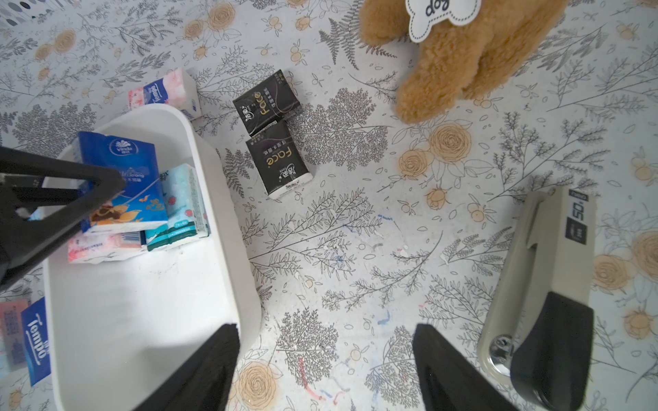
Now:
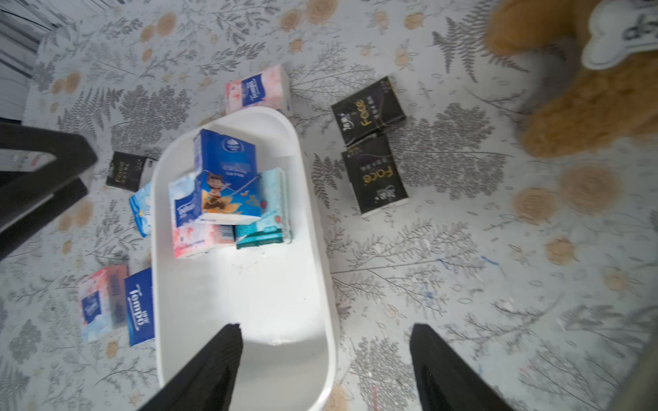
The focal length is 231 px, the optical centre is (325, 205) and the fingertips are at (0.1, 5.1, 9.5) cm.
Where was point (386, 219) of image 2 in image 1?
[296, 197]
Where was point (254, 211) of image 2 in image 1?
[158, 216]
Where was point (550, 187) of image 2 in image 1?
[423, 147]
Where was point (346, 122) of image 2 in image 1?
[247, 113]
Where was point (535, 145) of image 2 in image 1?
[403, 112]
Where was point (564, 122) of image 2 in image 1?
[416, 90]
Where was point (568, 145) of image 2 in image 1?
[423, 108]
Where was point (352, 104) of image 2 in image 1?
[251, 97]
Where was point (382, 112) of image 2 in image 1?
[278, 100]
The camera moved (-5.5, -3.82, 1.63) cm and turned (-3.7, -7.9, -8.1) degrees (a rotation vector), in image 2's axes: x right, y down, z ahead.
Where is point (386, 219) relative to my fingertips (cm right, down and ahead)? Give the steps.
Match in image 1: (296, 197)
Lens distortion: small
With the camera's turn undone = (296, 197) rotated by (3.7, 7.9, 8.1) degrees = (330, 180)
Disparity in x = 330 - 386 = -56 px
Pixels from centre = 330 - 325 = 5 px
Depth = (focal length * move right - pixels from centre * move ahead) / disparity = (231 * (-5.5) - 5 * 1.63) / (-56) = (-1270.5 - 8.15) / (-56) = -1278.65 / (-56) = 22.8 cm
Right of the camera ≈ 6.0 cm
Down from the camera ≈ 1.2 cm
Offset = (right, down, depth) - fingertips = (6.0, 1.2, 22.8) - (0.1, 5.1, 9.5) = (5.9, -3.9, 13.3) cm
Would the fingertips close on that exact spot? no
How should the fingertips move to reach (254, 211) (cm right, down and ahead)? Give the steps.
Match in image 1: (158, 216)
Lens distortion: small
With the camera's turn undone = (158, 216) rotated by (3.7, 7.9, 8.1) degrees = (203, 181)
Disparity in x = 203 - 254 = -51 px
Pixels from centre = 203 - 325 = -122 px
Depth = (focal length * move right - pixels from centre * move ahead) / disparity = (231 * (-5.5) - (-122) * 1.63) / (-51) = (-1270.5 - (-198.86)) / (-51) = -1071.64 / (-51) = 21.0 cm
Right of the camera = (x - centre x) * depth / focal length = (254 - 325) * 21.0 / 231 = -6.5 cm
Down from the camera = (y - centre y) * depth / focal length = (211 - 205) * 21.0 / 231 = 0.5 cm
Offset = (right, down, depth) - fingertips = (-6.5, 0.5, 21.0) - (0.1, 5.1, 9.5) = (-6.6, -4.6, 11.5) cm
Would the fingertips close on that exact spot? no
